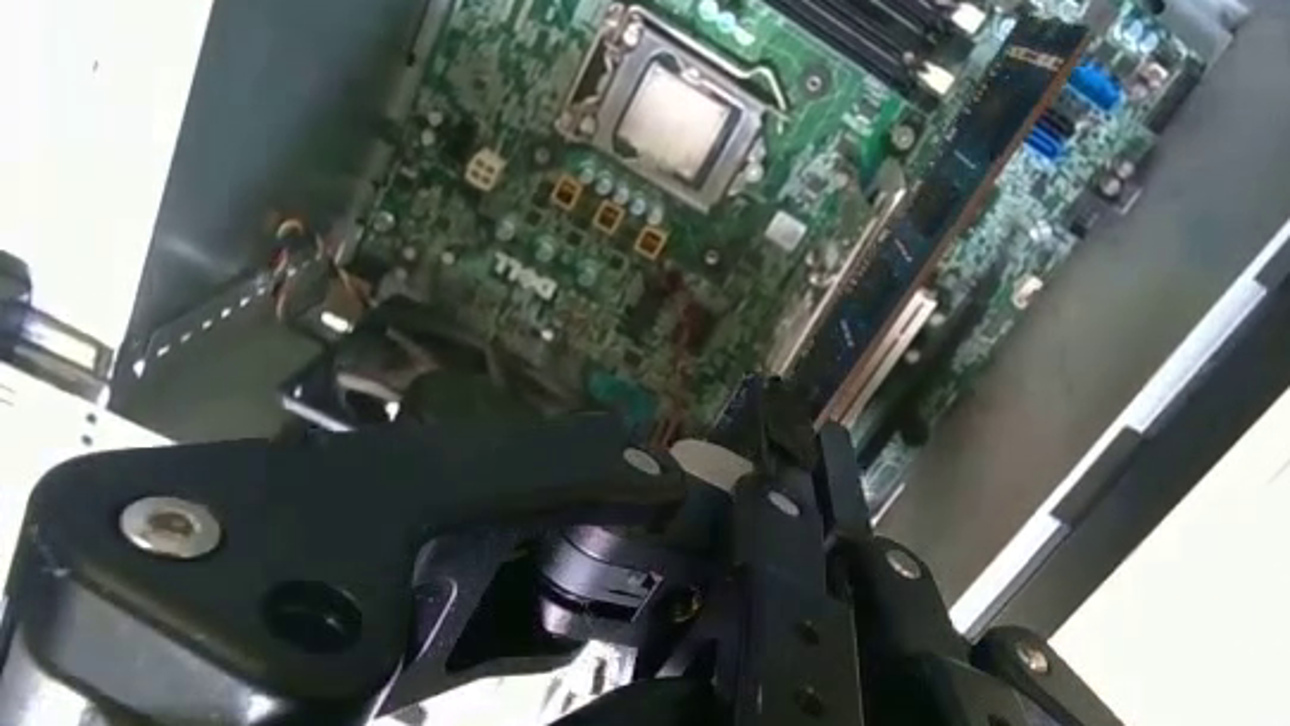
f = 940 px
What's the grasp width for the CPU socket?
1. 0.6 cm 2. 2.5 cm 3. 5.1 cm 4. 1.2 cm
3
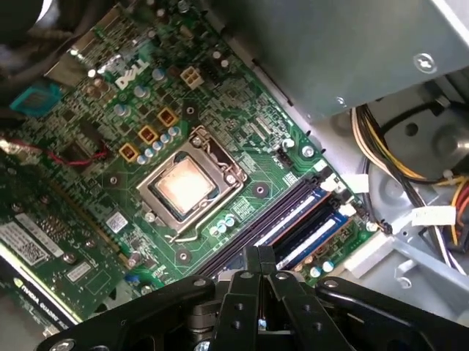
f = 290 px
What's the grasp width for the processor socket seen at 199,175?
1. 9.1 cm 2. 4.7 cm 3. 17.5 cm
2
